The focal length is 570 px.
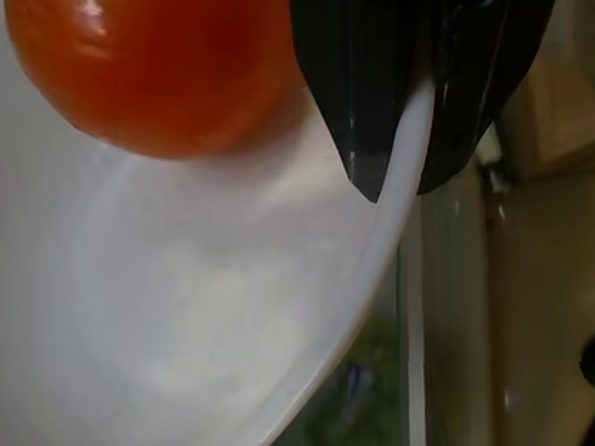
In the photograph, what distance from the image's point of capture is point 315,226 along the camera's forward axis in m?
0.124

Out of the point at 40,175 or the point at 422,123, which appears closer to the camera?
the point at 422,123

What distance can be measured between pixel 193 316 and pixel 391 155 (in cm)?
7.9

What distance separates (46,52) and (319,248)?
2.45 inches

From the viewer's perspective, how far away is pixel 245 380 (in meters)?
0.119

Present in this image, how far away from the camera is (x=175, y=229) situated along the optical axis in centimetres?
14.9

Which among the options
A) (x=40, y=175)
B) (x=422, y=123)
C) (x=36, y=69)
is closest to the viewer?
(x=422, y=123)

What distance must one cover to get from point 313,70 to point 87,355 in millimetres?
103

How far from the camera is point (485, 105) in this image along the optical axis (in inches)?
2.99

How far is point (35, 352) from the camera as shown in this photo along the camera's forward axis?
0.483 feet

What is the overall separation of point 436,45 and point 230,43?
49 mm

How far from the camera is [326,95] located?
75 mm

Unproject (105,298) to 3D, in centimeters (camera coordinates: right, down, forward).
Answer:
(-5.0, 2.0, 15.2)

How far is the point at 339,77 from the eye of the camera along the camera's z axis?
0.236ft

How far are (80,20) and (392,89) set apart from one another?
0.061 m

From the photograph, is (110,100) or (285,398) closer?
(285,398)

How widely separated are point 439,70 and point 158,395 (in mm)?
96

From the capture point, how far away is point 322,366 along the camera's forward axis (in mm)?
75

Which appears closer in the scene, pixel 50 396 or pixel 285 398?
pixel 285 398

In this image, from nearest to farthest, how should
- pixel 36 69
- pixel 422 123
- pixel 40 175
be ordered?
1. pixel 422 123
2. pixel 36 69
3. pixel 40 175

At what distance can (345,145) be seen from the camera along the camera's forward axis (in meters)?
0.081

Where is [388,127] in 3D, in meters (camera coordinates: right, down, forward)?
(0.012, -0.013, 0.077)

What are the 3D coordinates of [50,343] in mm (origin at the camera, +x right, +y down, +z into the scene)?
(-63, 31, 148)
